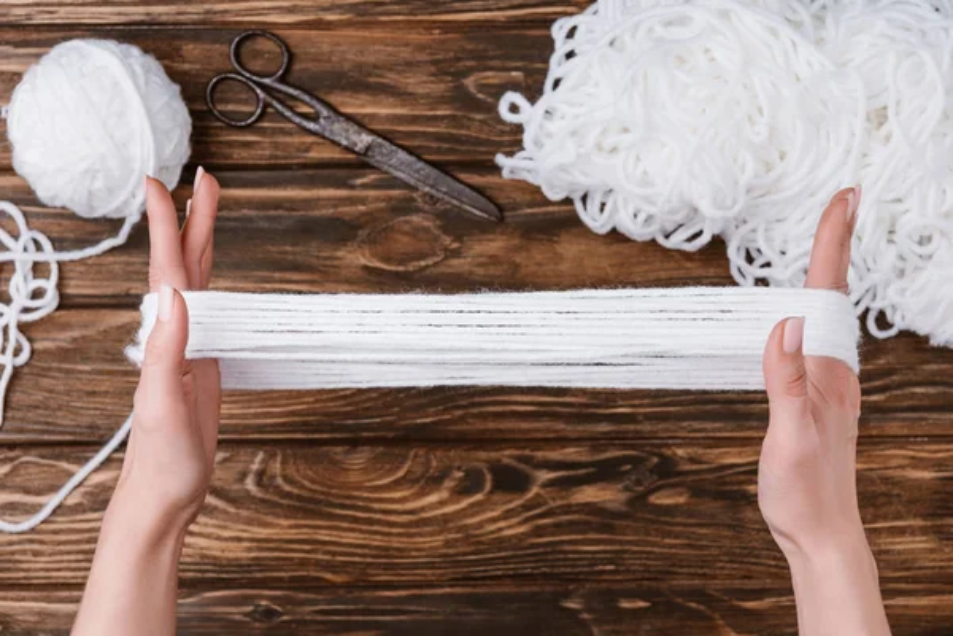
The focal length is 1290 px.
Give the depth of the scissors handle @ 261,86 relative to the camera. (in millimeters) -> 759 mm
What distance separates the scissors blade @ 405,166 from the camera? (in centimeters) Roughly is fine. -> 74 cm
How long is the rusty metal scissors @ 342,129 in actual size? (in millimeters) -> 182 mm
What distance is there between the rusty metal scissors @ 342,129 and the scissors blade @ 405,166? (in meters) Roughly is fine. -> 0.04 m
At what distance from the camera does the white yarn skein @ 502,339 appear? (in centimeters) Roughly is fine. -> 63 cm
